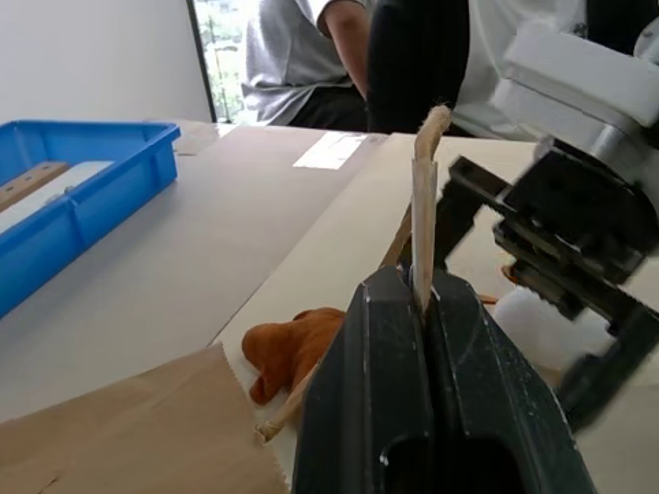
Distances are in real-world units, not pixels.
the spot at pixel [294, 158] to the spot at pixel [110, 207] straight line:
0.241 m
excess range of the spot at pixel [294, 158] relative to the spot at pixel [110, 207]:
0.158 m
larger camera distance the spot at pixel [129, 186] or the spot at pixel [595, 268]:
The spot at pixel [129, 186]
spatial distance the spot at pixel [294, 91] to the spot at pixel [267, 226]:
0.950 m
the spot at pixel [294, 91] range from camera:
1.403 m
the spot at pixel [311, 190] camera distance:
0.595 m
the spot at pixel [267, 226] depth (from camera):
0.533 m
